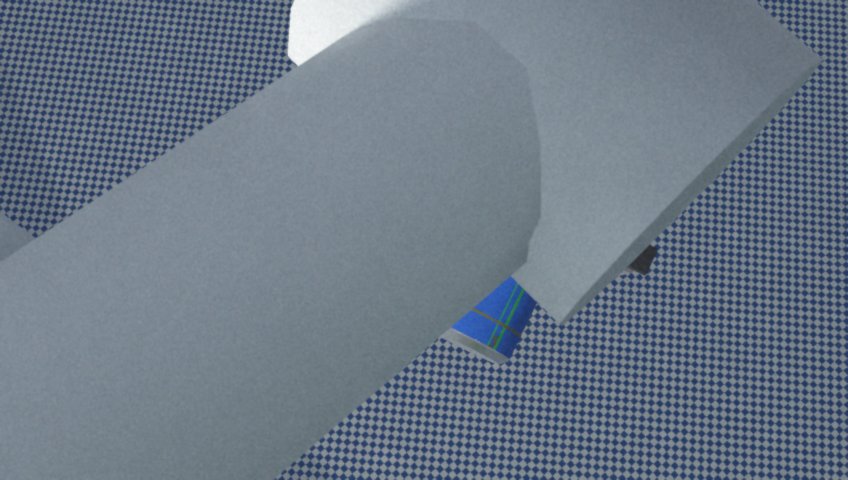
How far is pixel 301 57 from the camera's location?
289 millimetres

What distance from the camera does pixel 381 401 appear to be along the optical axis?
1.624 metres

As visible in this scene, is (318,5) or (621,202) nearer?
(621,202)

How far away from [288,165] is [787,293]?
157.6cm

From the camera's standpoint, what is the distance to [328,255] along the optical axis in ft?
0.723

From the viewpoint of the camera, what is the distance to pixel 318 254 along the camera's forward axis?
219mm

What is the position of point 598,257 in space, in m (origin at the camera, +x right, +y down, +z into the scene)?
(0.042, 0.004, 0.248)

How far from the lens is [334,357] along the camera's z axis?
224 millimetres

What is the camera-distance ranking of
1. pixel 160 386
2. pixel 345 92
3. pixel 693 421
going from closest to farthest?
pixel 160 386 → pixel 345 92 → pixel 693 421

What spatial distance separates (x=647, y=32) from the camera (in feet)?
0.799

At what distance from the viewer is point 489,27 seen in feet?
0.815

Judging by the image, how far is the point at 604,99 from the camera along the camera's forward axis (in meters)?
0.241

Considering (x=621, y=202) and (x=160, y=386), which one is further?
(x=621, y=202)

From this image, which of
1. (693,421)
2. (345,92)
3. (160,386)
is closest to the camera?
(160,386)

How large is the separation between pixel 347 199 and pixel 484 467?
1.424m

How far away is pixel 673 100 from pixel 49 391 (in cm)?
14.8

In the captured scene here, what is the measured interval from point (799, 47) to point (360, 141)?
11.6cm

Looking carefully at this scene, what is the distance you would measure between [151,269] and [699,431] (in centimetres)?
151.3

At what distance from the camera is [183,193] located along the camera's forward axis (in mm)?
222

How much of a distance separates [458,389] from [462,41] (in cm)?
141.2

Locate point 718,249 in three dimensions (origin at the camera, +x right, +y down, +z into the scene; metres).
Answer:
(0.479, 0.015, 1.691)

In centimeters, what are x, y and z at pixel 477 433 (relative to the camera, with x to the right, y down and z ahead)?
(8.3, 30.0, 161.1)
